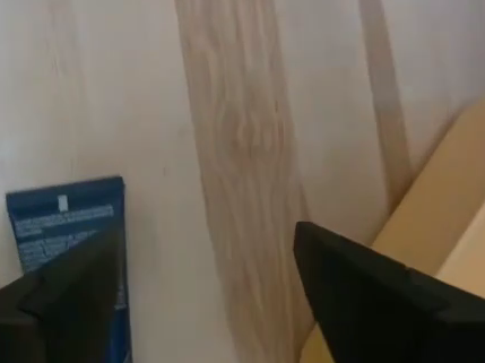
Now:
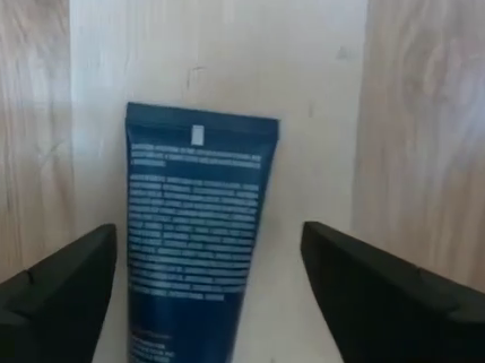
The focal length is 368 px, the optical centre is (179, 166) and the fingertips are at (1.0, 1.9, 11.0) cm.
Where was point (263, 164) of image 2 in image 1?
[117, 210]
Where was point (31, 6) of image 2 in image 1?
out of view
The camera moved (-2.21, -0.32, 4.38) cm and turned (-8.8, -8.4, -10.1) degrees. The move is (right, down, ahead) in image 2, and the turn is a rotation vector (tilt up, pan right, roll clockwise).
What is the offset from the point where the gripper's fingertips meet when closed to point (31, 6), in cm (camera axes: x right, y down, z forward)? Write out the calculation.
Same point in image 1: out of view, so can't triangulate
Depth by eye: about 10.6 cm
Right of the camera = (x - centre x) * depth / focal length = (31 - 179) * 10.6 / 368 = -4.3 cm
Down from the camera = (y - centre y) * depth / focal length = (6 - 166) * 10.6 / 368 = -4.6 cm
Offset = (right, down, depth) - fingertips = (-4.3, -4.6, 10.6) - (1.0, 1.9, 11.0) = (-5.3, -6.5, -0.4) cm
Would the fingertips close on that exact spot? no
